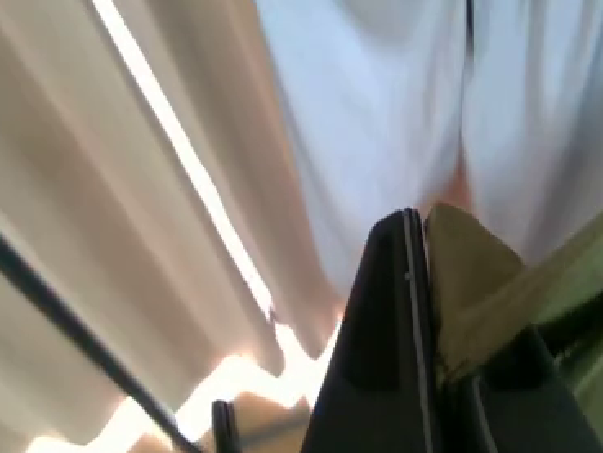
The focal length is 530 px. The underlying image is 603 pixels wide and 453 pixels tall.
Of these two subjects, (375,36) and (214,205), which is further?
(214,205)

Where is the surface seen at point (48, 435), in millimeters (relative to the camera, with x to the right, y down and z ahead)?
(-417, 350, 941)

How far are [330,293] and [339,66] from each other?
500 millimetres

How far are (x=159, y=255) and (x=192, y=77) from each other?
0.258m

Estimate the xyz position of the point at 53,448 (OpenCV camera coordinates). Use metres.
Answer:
(-0.423, 0.385, 0.972)

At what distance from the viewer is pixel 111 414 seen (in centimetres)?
96.5

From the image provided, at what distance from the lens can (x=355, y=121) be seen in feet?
1.692

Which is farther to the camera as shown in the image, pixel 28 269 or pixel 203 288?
pixel 203 288

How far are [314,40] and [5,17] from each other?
0.280 m

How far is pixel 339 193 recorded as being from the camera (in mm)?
579

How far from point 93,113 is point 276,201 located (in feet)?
0.799

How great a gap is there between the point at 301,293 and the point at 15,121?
45.3cm

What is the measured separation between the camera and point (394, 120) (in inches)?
19.57

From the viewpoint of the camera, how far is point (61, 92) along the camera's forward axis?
0.584 meters

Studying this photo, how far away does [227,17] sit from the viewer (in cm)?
58.1

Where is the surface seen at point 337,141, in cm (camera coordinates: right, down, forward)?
(3.7, -8.5, 53.7)

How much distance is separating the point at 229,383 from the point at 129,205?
0.441 metres

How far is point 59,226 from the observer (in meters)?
0.701

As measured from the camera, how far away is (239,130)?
658 mm

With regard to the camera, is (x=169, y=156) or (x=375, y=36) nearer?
(x=375, y=36)

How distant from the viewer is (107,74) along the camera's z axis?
57.7 cm
